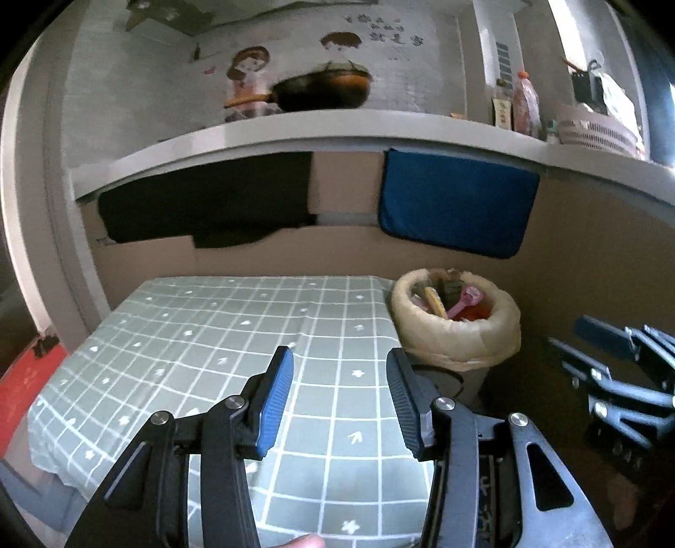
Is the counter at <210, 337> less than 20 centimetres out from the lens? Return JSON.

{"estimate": false}

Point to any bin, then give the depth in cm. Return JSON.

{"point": [457, 332], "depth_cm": 35.1}

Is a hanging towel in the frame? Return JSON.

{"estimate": true}

